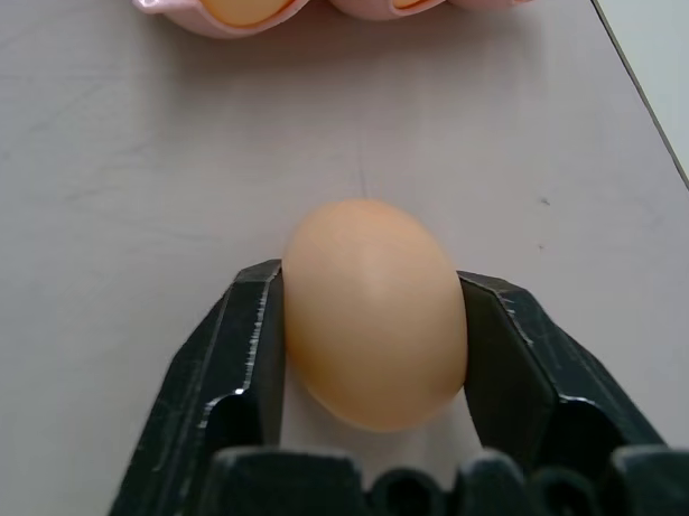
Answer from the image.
[request] From this vantage point, how far off is the surface at [409, 319]?
[reply] 7.9 centimetres
[request] Is the surface at [299, 278] nearer than 4 centimetres to the camera or not? Yes or no?
[reply] no
[request] What's the depth to the loose egg at [373, 312]?
[reply] 7.9 centimetres
[request] Depth to the surface at [491, 329], please.
[reply] 7.7 centimetres
[request] Which one is closer up, the surface at [449, 216] or the surface at [403, 338]?
[reply] the surface at [403, 338]
